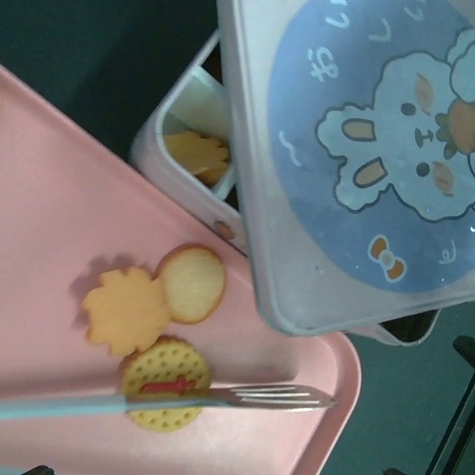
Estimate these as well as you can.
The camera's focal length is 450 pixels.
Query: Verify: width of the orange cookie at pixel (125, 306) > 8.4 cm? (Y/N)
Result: N
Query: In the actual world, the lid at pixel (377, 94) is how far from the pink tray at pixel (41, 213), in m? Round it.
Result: 0.18 m
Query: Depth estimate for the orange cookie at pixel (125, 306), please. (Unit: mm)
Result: 221 mm
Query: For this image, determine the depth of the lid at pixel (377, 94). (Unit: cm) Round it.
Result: 22 cm
